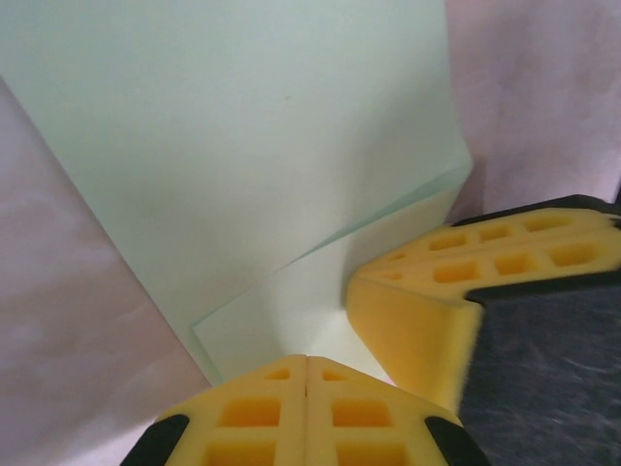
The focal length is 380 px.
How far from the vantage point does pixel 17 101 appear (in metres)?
0.063

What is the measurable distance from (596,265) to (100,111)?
0.315 feet

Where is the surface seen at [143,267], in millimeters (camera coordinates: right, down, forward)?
(-34, 7, 80)

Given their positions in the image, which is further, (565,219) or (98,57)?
(565,219)

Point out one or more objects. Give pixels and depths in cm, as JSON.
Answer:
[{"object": "green paper", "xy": [272, 146], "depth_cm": 8.7}]

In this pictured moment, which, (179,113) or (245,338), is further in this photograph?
(245,338)

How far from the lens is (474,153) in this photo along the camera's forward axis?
0.121 meters

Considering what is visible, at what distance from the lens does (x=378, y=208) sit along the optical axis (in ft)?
0.351

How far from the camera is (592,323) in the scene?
0.065 metres

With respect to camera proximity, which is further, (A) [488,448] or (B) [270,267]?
(B) [270,267]

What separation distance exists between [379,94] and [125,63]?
5.9 centimetres

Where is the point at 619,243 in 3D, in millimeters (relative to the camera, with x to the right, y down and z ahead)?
(63, 1, 75)

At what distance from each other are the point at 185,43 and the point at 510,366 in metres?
0.086

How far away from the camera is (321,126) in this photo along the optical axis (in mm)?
91

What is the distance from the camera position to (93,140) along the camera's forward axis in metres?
0.069

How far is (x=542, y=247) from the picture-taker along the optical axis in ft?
0.273

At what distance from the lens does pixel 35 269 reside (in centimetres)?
7.1

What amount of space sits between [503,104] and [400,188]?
0.048m
